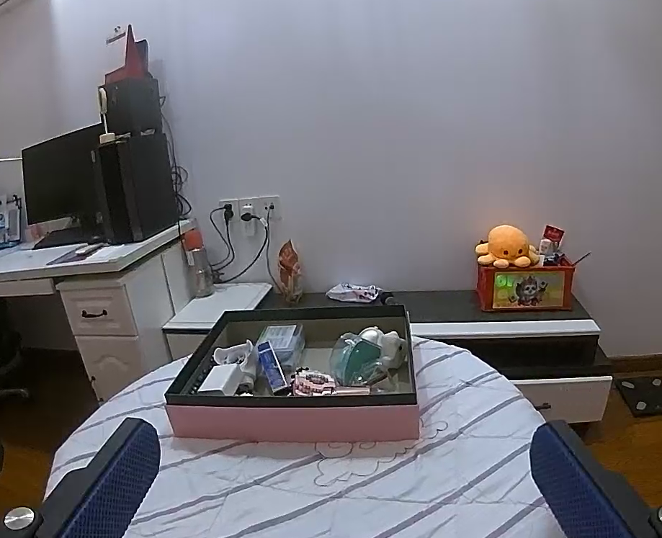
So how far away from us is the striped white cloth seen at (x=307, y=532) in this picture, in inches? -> Roughly 13.0 inches.
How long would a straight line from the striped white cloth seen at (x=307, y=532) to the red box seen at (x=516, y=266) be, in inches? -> Roughly 48.2 inches.
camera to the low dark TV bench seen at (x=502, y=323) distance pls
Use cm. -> Roughly 134.5 centimeters.
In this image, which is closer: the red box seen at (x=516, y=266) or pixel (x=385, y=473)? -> Pixel (x=385, y=473).
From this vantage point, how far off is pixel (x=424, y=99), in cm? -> Roughly 147.2 centimeters.
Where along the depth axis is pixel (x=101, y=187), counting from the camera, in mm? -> Roughly 1396 millimeters.
